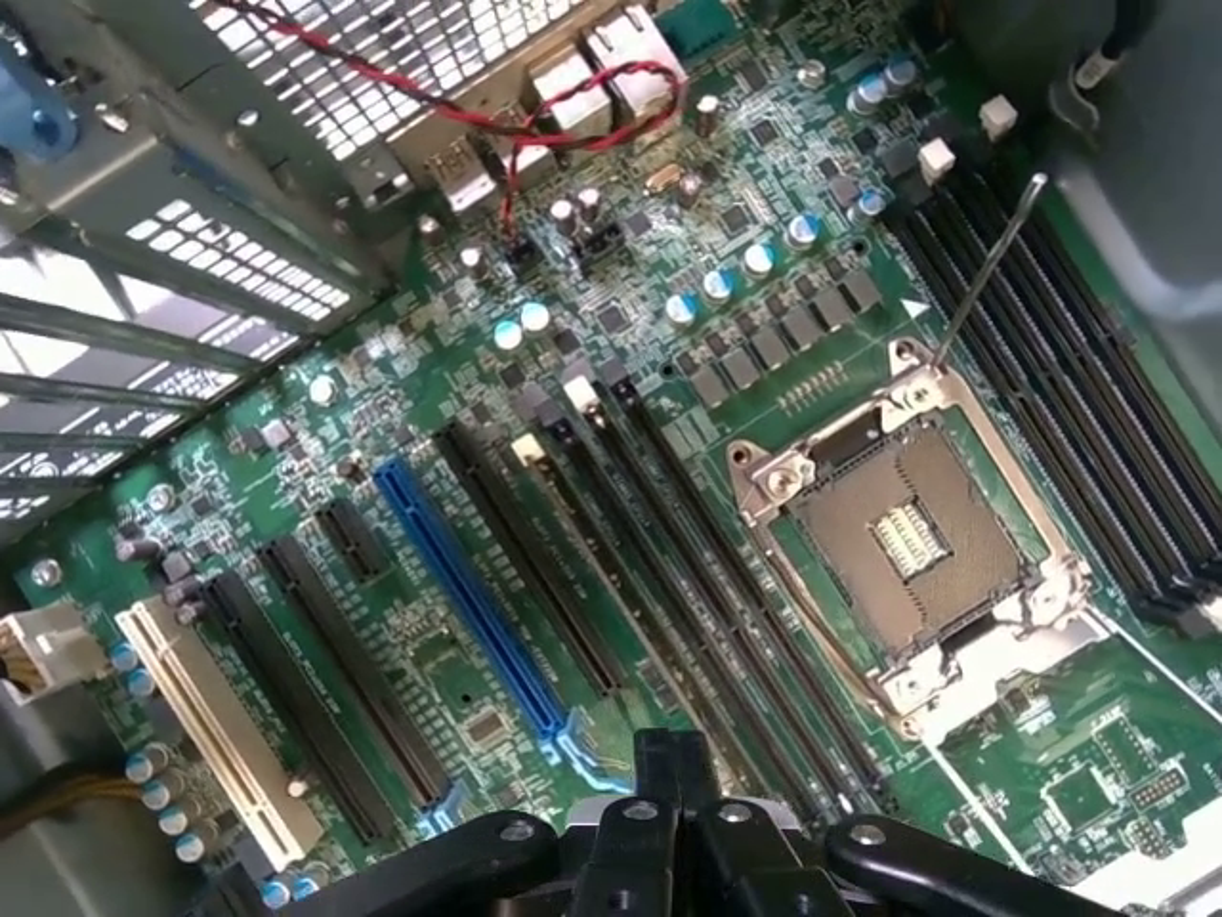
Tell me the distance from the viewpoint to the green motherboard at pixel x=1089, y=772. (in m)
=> 0.221 meters
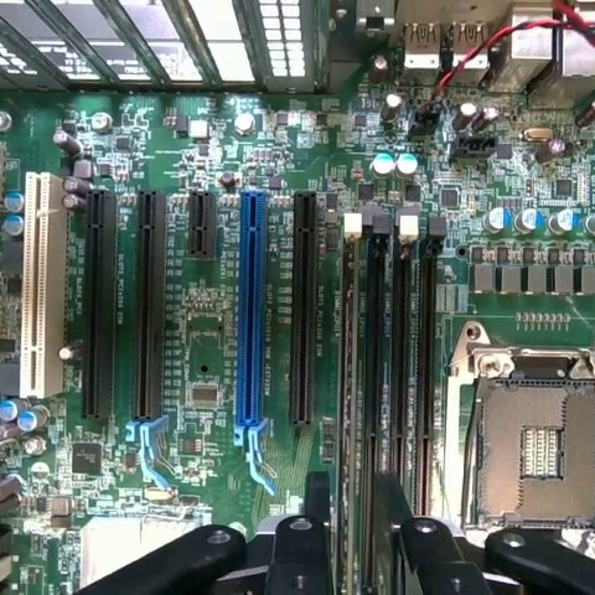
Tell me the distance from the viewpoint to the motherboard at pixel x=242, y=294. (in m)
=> 0.191 meters
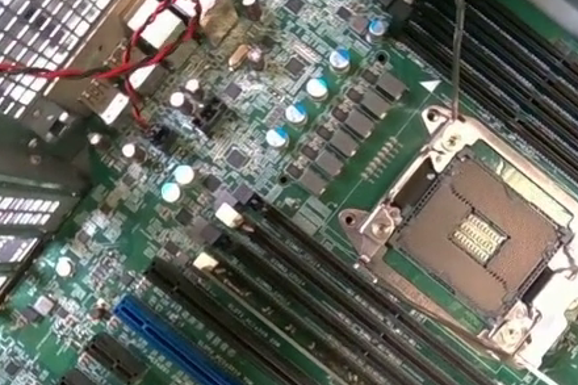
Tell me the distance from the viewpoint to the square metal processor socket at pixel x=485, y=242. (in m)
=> 0.220 meters
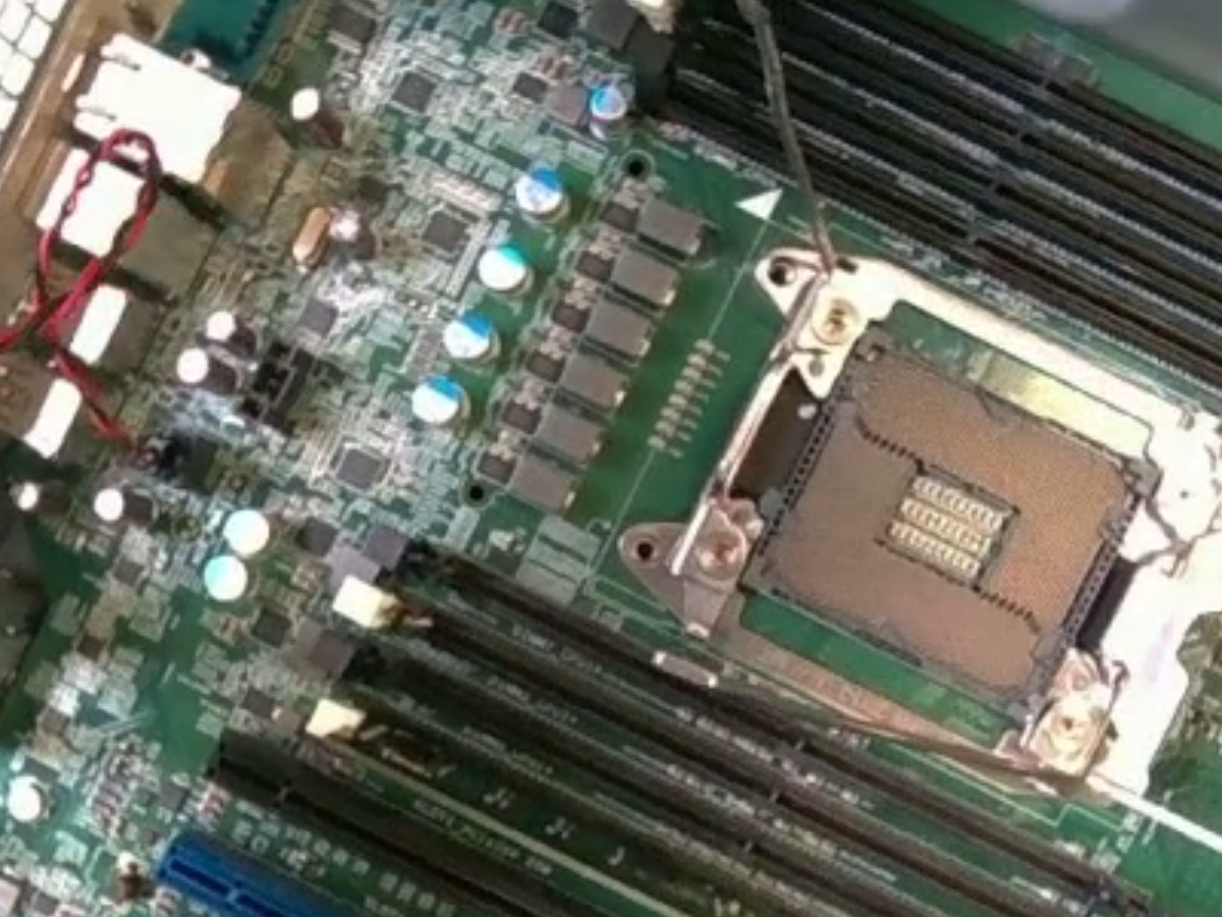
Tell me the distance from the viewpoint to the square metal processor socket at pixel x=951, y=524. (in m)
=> 0.220 meters
